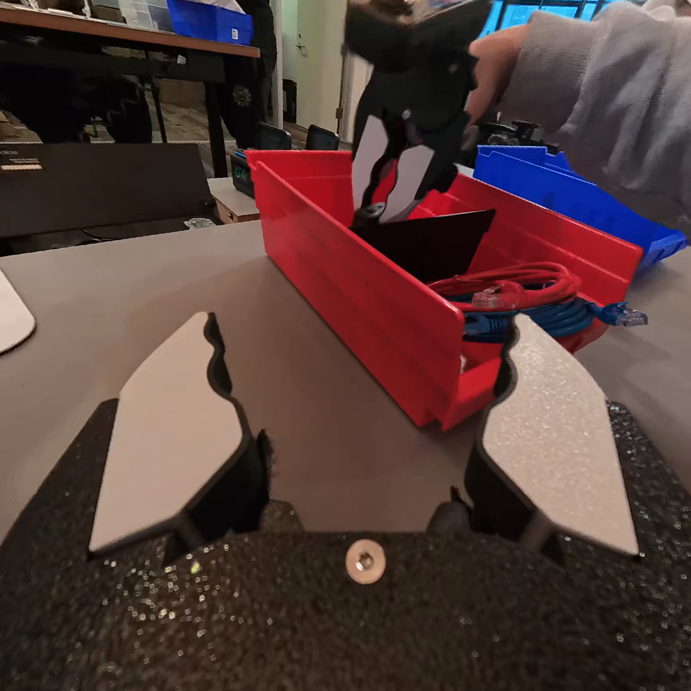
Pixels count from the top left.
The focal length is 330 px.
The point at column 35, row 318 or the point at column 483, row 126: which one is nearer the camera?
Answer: The point at column 35, row 318.
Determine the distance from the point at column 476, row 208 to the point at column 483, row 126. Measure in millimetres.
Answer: 2167 millimeters.
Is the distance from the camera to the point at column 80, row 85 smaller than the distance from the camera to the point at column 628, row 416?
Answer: No.
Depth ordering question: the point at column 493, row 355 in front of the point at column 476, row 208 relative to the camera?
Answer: Yes.
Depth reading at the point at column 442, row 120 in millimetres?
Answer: 238 millimeters.
